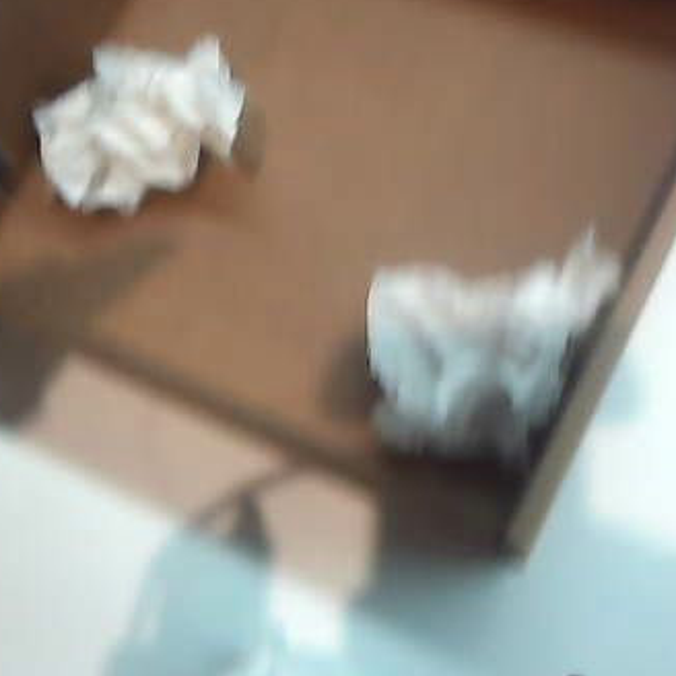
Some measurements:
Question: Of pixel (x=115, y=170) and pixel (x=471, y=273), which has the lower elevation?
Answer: pixel (x=471, y=273)

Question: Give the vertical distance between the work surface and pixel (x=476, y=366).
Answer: 4cm

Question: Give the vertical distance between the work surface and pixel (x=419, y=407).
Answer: 3cm

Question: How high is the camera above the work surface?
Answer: 27cm

